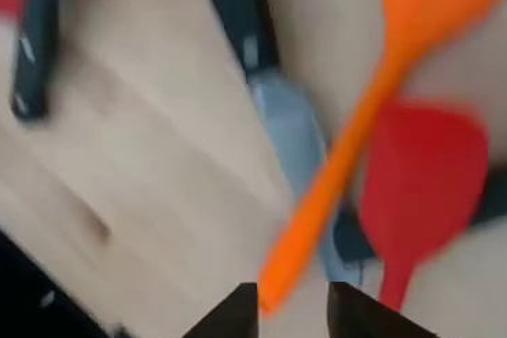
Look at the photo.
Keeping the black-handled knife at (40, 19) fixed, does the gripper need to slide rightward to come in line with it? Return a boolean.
false
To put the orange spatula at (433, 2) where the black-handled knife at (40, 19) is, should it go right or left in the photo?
left
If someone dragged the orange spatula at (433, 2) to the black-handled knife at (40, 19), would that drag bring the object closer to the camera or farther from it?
farther
